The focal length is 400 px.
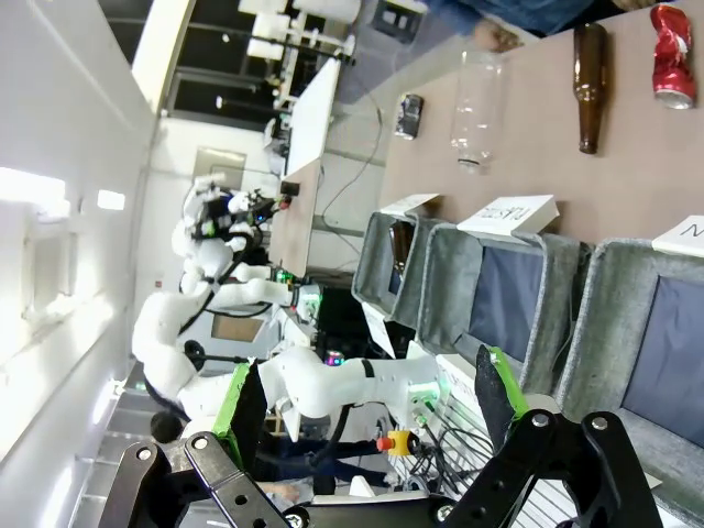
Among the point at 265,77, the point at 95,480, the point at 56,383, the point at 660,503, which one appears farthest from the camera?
the point at 265,77

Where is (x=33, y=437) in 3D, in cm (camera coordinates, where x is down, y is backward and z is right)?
(119.9, -205.6, -230.6)

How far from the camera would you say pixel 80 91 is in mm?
2420

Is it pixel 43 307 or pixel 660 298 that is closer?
pixel 660 298

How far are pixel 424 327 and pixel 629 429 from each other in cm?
41.2

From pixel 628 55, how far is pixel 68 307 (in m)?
3.785

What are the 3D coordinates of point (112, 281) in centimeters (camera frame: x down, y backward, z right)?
(10.9, -415.3, -281.6)

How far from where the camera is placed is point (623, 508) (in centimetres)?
6.1

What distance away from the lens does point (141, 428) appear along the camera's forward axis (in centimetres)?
379.6

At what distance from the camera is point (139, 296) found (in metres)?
5.307

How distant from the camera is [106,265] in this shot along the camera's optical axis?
383.1 cm

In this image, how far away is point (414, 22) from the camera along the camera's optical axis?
121.59 inches

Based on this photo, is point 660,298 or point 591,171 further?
point 591,171

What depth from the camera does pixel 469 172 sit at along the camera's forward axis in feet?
2.479

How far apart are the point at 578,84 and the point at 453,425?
0.775 meters

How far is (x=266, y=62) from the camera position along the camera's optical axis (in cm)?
552.3

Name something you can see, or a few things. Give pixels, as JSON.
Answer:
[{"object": "red can", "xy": [671, 56]}]

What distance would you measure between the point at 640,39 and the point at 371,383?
36.57 inches
